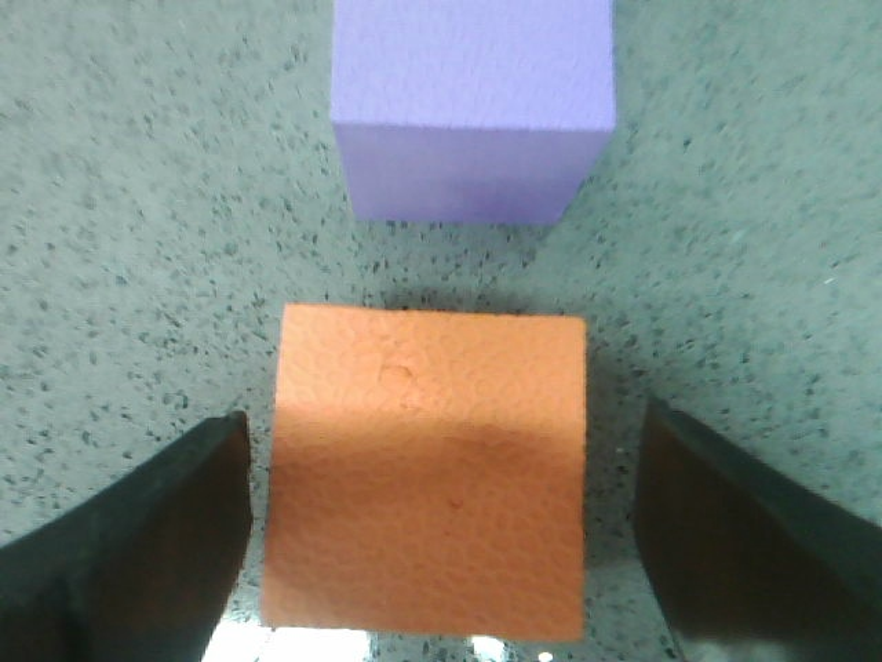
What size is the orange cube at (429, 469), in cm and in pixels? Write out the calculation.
Physical size ≈ 5.8 cm
Edges: (421, 632), (437, 311)
Size in the image = √((437 − 421)² + (632 − 311)²) = 321 px
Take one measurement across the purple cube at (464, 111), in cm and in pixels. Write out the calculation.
Physical size ≈ 6.0 cm
Edges: (331, 111), (613, 111)
Size in the image = 613 − 331 = 282 px
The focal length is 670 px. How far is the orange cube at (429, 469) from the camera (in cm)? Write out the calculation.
Depth = focal length × physical size / size in the image = 670 × 5.8 / 321 = 12.1 cm
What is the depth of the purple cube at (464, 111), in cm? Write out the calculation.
Depth = focal length × physical size / size in the image = 670 × 6.0 / 282 = 14.3 cm
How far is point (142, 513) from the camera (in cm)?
7.9
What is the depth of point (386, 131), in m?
0.146
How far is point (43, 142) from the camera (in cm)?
20.1
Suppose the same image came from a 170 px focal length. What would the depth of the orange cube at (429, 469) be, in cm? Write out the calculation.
Depth = focal length × physical size / size in the image = 170 × 5.8 / 321 = 3.1 cm
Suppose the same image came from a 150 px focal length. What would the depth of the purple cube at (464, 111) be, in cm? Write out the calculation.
Depth = focal length × physical size / size in the image = 150 × 6.0 / 282 = 3.2 cm
